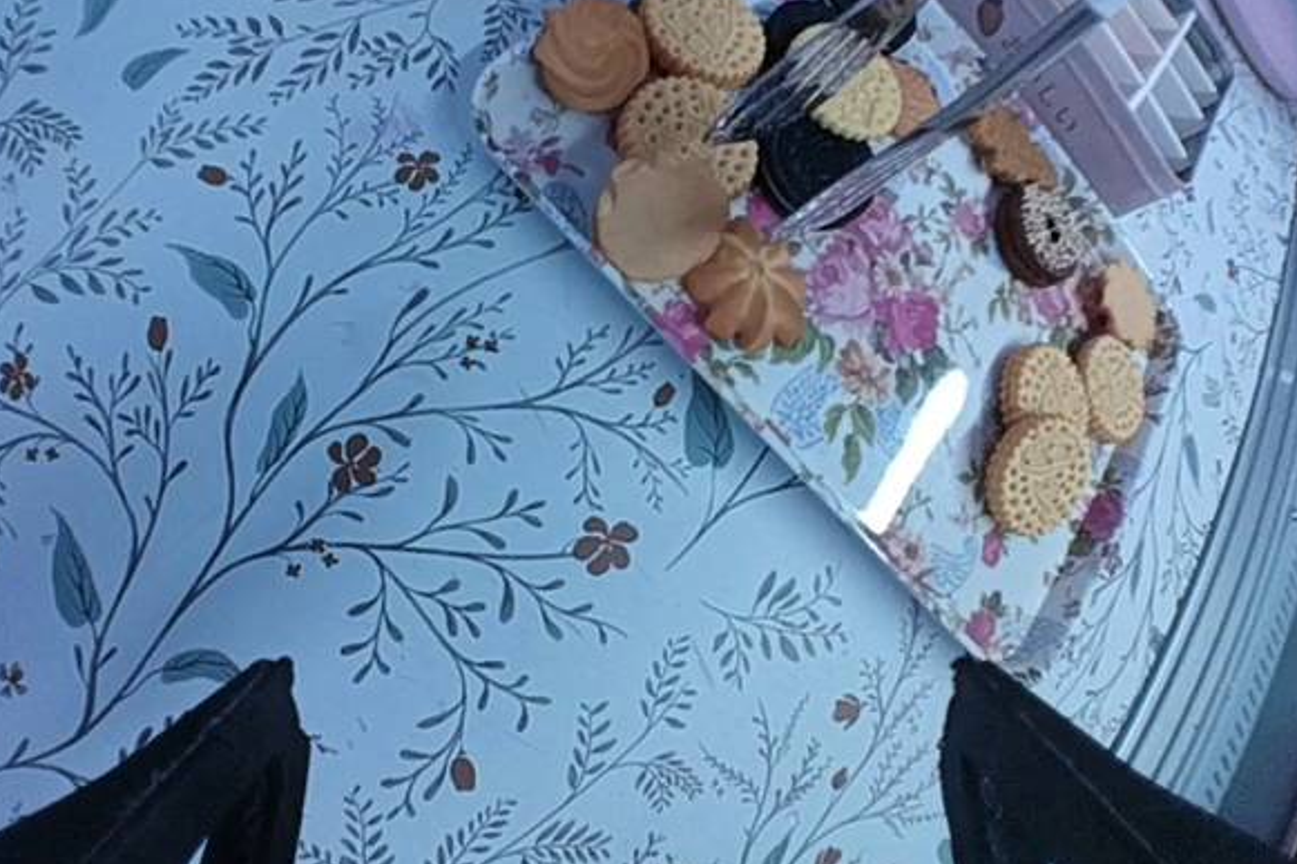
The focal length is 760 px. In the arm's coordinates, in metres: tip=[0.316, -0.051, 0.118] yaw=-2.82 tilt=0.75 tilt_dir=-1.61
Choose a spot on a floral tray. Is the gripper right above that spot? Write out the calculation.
Floral tray: at (878, 407)
Where the gripper would land: (493, 610)
Error right in the image ≈ 0.131 m
Error up in the image ≈ 0.063 m
Image right, in the arm's axes = (cos(yaw), sin(yaw)) = (cos(-2.82), sin(-2.82)) = (-0.949, -0.316)
Image up, in the arm's axes = (-sin(yaw), cos(yaw)) = (0.316, -0.949)
Move = error right × image right + error up × image up = 0.131 × (-0.949, -0.316) + 0.063 × (0.316, -0.949) = (-0.104, -0.101) m
Target = tip + move = (0.316, -0.051) + (-0.104, -0.101) = (0.212, -0.152) m
Distance to move = √((-0.104)² + (-0.101)²) = 0.145 m
Lined up (within 0.02 m)? 0.145 ≥ 0.02, so no
